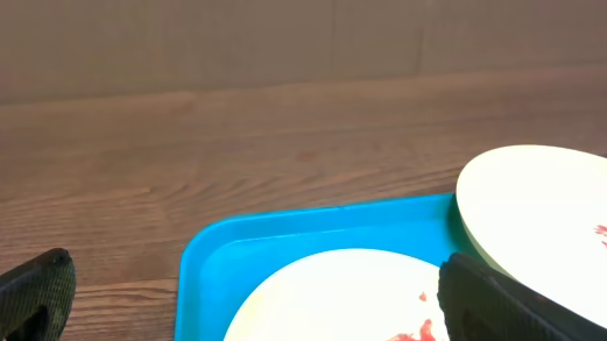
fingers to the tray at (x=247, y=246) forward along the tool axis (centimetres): 17.7
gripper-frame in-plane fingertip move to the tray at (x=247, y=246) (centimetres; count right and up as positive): (-0.9, -15.3)
